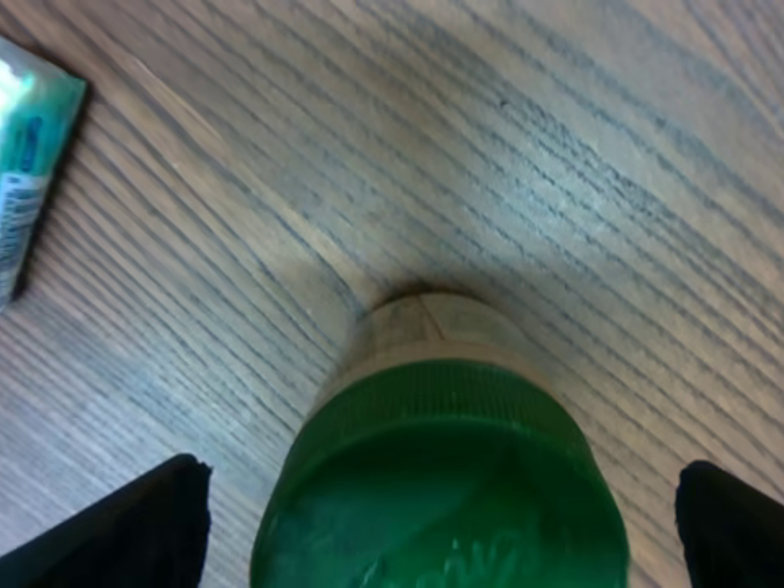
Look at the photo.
toward the teal packet at 8,97, the camera-relative depth direction for the green-lidded jar at 440,492: farther
The way the green-lidded jar at 440,492 must go, vertically in the frame, to land at the teal packet at 8,97 is up.
In this photo, the way the green-lidded jar at 440,492 must go, left or right, to reach the teal packet at 8,97 is left.
